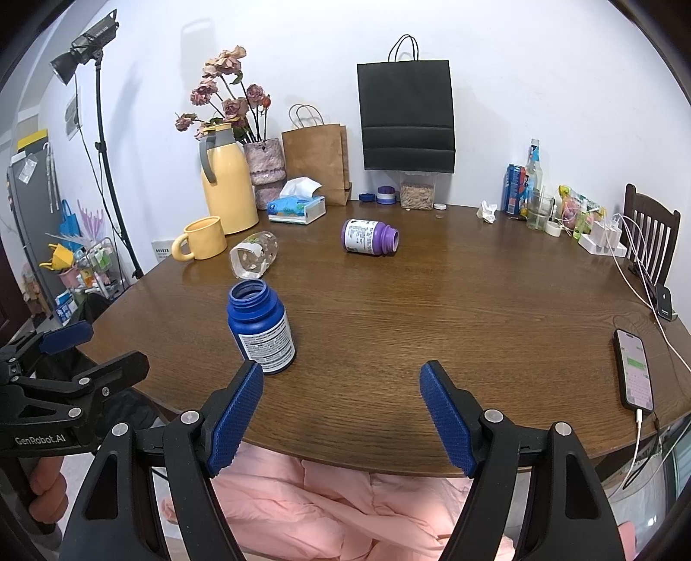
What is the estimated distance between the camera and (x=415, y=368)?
276 mm

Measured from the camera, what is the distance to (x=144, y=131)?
0.83 meters

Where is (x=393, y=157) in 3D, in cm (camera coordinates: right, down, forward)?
(13.8, -36.2, 63.6)

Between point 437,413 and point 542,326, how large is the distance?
326mm

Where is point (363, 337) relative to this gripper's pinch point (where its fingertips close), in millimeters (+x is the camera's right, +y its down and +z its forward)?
(26, 18, 195)

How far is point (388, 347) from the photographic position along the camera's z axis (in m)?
0.31

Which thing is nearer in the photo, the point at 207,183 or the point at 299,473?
the point at 299,473

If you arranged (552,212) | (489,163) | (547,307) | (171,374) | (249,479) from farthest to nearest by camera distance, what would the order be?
1. (489,163)
2. (552,212)
3. (547,307)
4. (171,374)
5. (249,479)

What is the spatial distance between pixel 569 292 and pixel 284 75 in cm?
97.3

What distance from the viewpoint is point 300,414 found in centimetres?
24.0

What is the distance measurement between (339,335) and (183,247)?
0.52 m

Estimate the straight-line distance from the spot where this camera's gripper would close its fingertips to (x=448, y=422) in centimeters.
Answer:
6.2

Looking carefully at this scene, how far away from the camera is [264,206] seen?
32.52 inches

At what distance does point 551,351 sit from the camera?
0.858 ft

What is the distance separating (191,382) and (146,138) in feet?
4.18

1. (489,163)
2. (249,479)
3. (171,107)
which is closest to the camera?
(249,479)

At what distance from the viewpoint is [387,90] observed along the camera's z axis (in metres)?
0.53

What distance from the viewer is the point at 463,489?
18.7cm

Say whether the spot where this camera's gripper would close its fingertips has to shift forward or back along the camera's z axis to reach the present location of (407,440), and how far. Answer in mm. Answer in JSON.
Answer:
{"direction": "forward", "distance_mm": 78}

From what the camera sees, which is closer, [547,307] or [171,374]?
[171,374]

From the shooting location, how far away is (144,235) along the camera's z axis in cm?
119.6

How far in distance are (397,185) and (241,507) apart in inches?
34.57

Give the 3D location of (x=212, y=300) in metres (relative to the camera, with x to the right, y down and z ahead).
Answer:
(-0.219, 0.014, 0.415)

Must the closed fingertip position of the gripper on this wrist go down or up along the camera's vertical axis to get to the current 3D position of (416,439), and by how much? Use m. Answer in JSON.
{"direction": "down", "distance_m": 0.096}

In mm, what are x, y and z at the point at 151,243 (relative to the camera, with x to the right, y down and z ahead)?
(-1080, -281, 1208)

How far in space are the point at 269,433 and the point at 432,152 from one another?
690 millimetres
